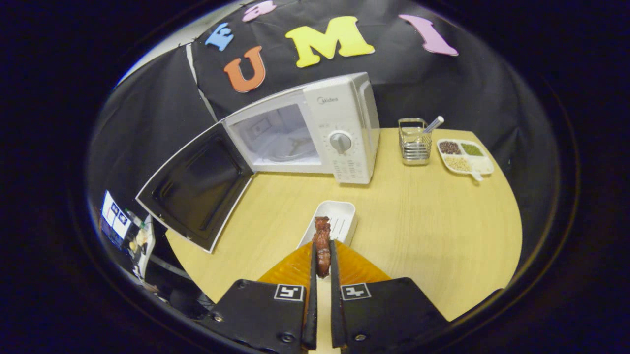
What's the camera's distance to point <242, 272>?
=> about 251mm
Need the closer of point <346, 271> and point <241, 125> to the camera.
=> point <346, 271>
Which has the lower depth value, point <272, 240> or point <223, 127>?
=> point <272, 240>
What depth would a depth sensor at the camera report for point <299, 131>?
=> about 601mm
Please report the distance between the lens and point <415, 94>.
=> about 436mm
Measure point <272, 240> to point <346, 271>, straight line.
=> about 255mm
